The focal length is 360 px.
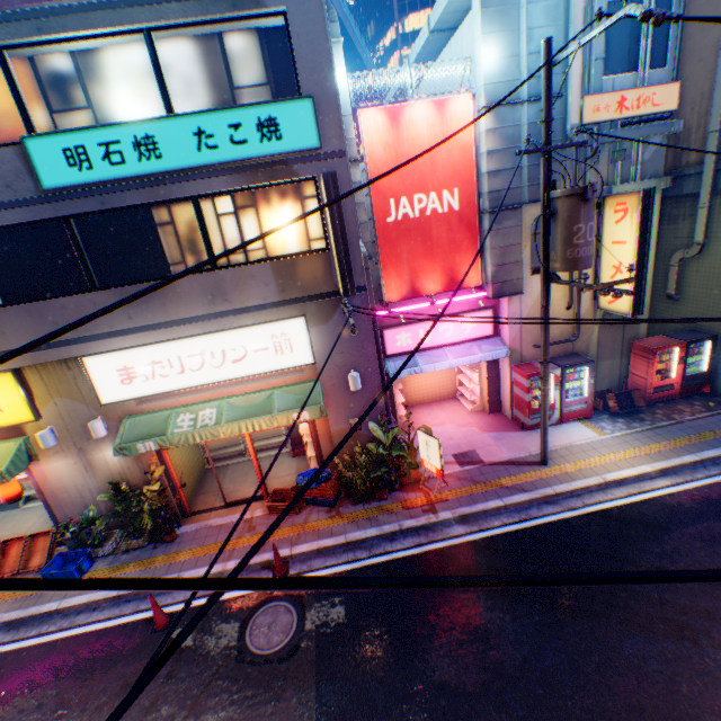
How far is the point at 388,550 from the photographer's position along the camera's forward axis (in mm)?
8711

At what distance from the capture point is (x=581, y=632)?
642 cm

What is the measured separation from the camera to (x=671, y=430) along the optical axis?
1086cm

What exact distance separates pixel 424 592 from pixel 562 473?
512 cm

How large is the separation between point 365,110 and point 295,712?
12.6m

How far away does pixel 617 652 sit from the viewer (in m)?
6.05

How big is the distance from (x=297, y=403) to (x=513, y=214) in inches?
313

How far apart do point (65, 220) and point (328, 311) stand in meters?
5.97

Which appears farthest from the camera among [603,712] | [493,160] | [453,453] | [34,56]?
[453,453]

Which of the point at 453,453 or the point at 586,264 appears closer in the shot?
the point at 586,264

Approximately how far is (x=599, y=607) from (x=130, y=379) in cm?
1129

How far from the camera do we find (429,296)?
1088cm

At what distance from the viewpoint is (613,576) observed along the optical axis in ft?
4.14

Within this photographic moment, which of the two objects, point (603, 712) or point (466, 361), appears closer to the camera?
point (603, 712)

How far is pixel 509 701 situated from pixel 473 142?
11981 millimetres

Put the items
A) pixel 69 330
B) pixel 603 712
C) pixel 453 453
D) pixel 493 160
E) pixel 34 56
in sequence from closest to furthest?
1. pixel 69 330
2. pixel 603 712
3. pixel 34 56
4. pixel 493 160
5. pixel 453 453

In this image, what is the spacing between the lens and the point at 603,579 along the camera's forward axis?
1257 millimetres

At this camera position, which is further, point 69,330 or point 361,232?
point 361,232

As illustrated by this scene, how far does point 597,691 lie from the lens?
5633 millimetres

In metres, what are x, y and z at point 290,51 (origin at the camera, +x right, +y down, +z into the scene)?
(-1.44, -6.32, 7.37)

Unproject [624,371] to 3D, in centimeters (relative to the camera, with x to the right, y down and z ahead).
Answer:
(943, 38, 1288)

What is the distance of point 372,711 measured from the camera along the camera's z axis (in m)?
5.84

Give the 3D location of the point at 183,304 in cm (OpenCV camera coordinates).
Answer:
(-419, -132, 852)
